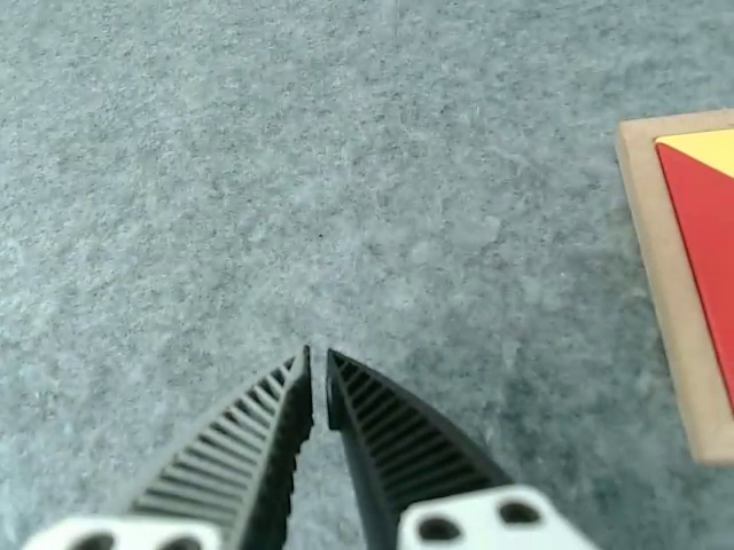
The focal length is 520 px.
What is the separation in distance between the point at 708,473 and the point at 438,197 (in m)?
0.107

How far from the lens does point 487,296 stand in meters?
0.158

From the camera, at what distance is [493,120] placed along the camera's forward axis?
6.99 inches

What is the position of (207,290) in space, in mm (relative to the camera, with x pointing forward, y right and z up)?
(170, -49, -5)

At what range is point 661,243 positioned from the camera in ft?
0.479

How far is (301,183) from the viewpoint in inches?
7.07

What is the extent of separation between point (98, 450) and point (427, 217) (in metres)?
0.124

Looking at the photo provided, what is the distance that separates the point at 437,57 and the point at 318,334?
11.0cm

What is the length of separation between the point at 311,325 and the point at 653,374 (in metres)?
0.098

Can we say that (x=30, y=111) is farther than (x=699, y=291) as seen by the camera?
Yes

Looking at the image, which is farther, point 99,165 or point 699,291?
point 99,165

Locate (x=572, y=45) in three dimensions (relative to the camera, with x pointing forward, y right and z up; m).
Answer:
(0.183, 0.075, 0.080)

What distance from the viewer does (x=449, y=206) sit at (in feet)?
0.555

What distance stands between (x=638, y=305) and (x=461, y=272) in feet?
0.166

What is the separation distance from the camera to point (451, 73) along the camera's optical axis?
187mm

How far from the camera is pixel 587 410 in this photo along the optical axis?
0.144 m

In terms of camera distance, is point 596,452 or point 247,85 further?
point 247,85

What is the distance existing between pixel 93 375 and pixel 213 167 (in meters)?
0.080

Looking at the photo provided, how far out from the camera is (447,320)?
6.18 inches

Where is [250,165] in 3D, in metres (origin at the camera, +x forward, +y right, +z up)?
(0.185, -0.038, 0.038)

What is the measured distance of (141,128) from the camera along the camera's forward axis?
19.8 cm
